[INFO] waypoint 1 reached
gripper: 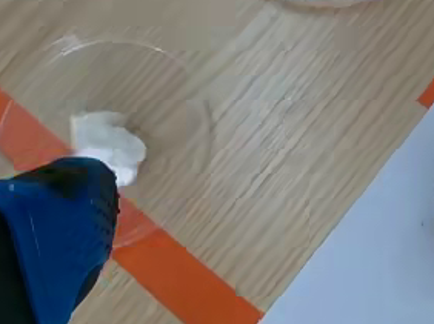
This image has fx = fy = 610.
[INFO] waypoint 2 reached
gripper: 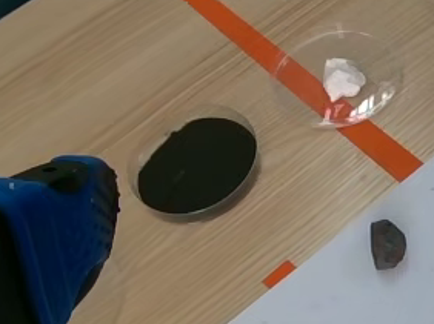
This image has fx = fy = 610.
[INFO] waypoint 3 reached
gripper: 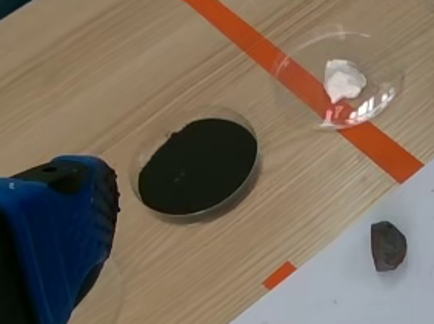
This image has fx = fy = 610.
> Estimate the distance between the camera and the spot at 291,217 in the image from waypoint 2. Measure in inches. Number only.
14.6
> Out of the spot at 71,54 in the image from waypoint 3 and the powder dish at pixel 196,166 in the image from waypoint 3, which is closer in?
powder dish at pixel 196,166 in the image from waypoint 3
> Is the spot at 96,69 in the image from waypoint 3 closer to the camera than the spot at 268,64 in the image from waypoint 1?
No
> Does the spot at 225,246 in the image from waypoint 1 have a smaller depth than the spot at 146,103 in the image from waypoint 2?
Yes
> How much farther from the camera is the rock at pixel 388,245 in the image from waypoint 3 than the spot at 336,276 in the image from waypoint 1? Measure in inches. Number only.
4.5
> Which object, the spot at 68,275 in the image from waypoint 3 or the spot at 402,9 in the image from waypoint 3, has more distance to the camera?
spot at 402,9 in the image from waypoint 3
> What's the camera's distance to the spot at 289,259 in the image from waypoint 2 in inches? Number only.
13.9
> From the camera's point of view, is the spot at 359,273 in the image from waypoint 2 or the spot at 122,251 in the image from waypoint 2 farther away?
spot at 122,251 in the image from waypoint 2
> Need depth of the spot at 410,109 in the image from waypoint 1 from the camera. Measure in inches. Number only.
8.7
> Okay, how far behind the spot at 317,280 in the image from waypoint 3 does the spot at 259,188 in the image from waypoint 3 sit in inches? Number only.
2.0
